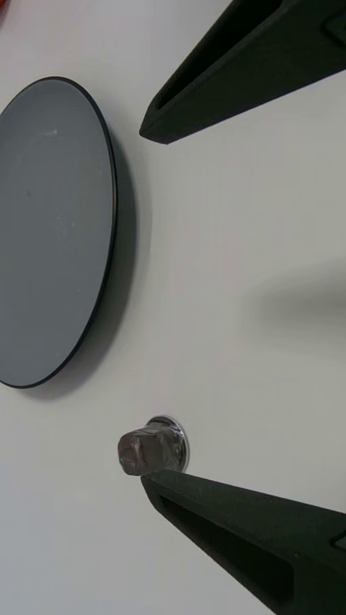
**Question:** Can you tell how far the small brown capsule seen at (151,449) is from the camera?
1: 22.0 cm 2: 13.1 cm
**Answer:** 1

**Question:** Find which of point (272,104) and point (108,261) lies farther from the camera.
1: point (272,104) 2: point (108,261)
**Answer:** 2

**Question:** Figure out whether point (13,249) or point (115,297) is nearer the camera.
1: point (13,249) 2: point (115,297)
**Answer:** 2

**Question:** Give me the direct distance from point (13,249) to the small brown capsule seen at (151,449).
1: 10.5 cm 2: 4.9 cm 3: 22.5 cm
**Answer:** 3

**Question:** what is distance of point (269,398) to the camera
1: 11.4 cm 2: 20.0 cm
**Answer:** 2

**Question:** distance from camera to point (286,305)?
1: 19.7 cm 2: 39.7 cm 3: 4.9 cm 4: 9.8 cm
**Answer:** 1

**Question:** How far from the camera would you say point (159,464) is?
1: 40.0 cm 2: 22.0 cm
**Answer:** 2

